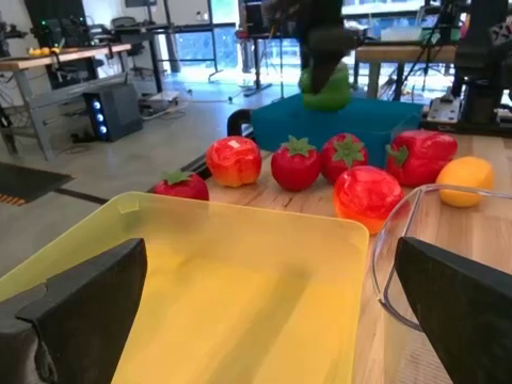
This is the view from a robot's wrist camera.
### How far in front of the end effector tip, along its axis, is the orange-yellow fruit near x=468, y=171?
29.0 centimetres

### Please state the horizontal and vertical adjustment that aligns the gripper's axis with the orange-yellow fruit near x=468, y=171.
25.7 centimetres right / 5.4 centimetres down

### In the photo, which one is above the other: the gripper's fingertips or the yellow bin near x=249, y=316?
the gripper's fingertips

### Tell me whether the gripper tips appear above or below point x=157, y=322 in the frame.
above

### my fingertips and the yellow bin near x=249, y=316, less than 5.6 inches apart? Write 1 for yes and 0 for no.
0

